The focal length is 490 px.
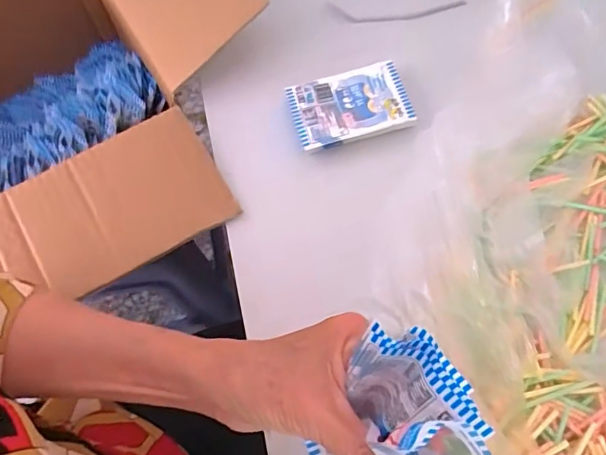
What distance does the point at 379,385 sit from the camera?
0.245 meters

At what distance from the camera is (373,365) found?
0.760 ft

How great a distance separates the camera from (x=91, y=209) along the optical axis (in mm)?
415

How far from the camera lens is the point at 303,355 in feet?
0.831

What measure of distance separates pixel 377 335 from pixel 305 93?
285 millimetres

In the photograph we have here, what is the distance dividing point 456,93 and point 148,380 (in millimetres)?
400

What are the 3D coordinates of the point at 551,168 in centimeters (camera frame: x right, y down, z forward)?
(21.1, -5.0, 41.7)

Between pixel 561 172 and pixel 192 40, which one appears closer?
pixel 561 172

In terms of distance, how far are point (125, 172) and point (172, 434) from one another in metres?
0.237

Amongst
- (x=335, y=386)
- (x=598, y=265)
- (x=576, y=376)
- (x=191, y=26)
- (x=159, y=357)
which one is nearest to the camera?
(x=335, y=386)

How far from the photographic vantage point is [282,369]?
9.78 inches

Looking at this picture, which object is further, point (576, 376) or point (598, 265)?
point (598, 265)

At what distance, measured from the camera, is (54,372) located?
0.292 meters

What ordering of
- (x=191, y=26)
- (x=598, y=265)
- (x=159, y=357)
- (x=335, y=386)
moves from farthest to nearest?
(x=191, y=26), (x=598, y=265), (x=159, y=357), (x=335, y=386)

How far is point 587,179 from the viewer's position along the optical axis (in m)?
0.415

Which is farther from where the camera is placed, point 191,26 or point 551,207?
point 191,26

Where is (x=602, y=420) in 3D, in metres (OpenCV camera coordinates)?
(0.211, 0.136, 0.345)

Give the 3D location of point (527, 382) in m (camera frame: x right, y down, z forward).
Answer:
(0.161, 0.112, 0.352)

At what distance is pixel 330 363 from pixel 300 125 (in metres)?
0.248

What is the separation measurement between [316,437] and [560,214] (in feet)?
0.990

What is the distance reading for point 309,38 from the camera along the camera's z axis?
50.2 centimetres

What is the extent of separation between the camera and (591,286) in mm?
392

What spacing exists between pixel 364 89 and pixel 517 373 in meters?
0.270
